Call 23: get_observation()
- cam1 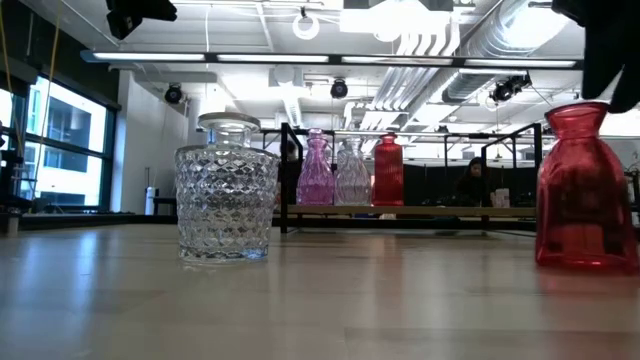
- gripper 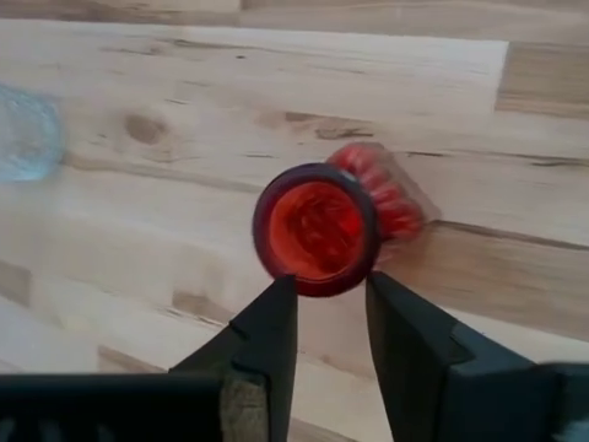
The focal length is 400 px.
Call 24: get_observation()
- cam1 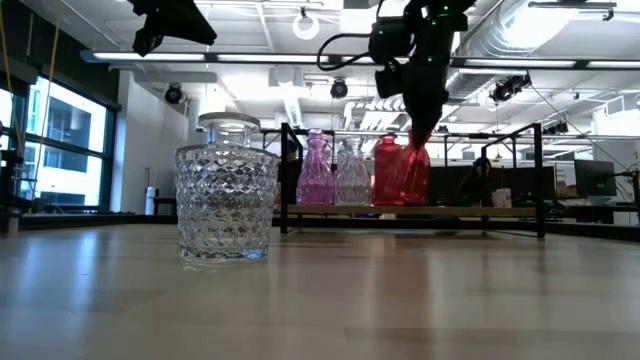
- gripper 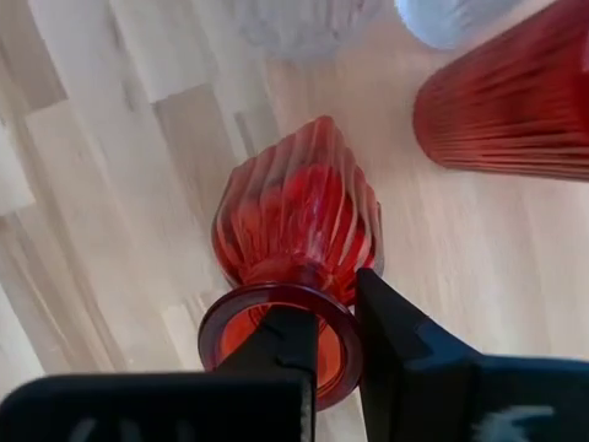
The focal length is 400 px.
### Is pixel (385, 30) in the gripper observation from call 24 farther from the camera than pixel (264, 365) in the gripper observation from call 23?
yes

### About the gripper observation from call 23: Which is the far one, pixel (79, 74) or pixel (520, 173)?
pixel (79, 74)

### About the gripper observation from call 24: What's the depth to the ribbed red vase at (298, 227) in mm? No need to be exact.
106 millimetres

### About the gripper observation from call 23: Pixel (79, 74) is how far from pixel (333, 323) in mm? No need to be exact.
237 millimetres

